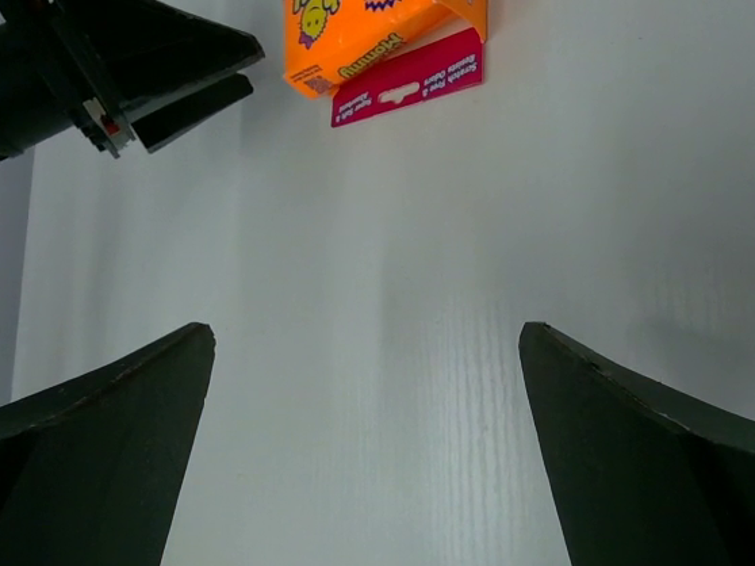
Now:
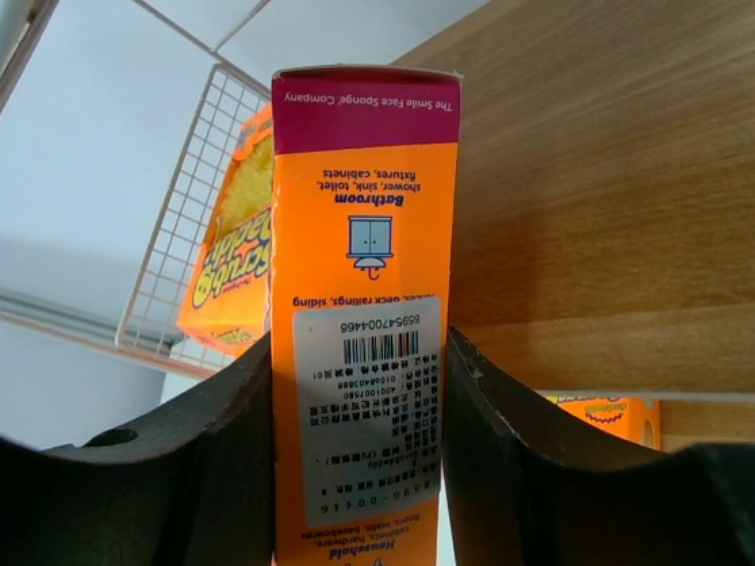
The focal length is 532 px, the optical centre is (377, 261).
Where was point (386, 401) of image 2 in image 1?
moved
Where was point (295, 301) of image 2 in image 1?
moved
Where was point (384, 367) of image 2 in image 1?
moved
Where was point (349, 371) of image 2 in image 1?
moved
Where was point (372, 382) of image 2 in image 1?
moved
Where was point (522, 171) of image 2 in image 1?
out of view
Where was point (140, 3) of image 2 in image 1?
out of view
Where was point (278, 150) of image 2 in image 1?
out of view
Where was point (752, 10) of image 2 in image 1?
out of view
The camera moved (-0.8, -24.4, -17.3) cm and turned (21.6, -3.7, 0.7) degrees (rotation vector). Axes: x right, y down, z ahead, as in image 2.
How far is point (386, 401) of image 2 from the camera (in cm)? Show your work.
In image 1: it moved, so can't triangulate
Estimated depth ≈ 11.3 cm
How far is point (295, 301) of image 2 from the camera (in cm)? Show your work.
In image 1: it moved, so can't triangulate
Estimated depth ≈ 10.6 cm
